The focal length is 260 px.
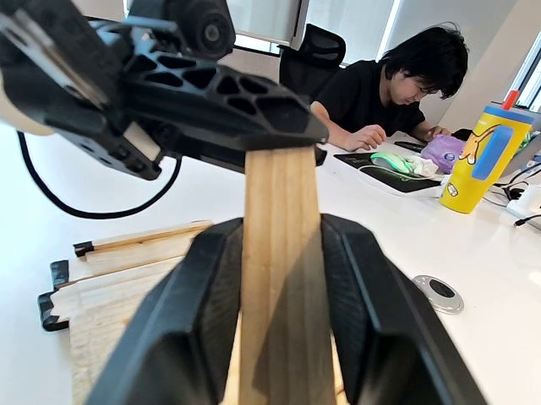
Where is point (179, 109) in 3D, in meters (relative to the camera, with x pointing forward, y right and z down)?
(0.099, -0.036, -0.041)

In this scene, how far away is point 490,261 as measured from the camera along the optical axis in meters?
0.406

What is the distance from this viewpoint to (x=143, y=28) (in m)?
0.136

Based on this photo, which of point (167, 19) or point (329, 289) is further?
point (167, 19)

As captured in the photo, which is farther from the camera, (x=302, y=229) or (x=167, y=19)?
(x=167, y=19)

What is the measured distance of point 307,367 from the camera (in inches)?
3.06

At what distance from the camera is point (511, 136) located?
1.464 ft

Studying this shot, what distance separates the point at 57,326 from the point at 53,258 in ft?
0.288

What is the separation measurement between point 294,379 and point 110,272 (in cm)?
24.6

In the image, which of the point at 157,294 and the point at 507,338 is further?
the point at 507,338

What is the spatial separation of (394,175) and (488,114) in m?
0.251

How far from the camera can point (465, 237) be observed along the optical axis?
0.460m

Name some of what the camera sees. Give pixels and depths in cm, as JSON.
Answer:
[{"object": "wooden bar", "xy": [275, 185], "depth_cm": 9.9}, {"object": "yellow cup", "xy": [478, 155], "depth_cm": 49.1}]

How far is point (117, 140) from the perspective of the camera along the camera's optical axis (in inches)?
4.21

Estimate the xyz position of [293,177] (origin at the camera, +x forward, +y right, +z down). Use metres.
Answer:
(0.100, 0.008, -0.015)

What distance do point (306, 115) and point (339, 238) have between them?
5.1 cm

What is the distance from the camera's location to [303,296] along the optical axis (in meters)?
0.084

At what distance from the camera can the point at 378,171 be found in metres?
0.701
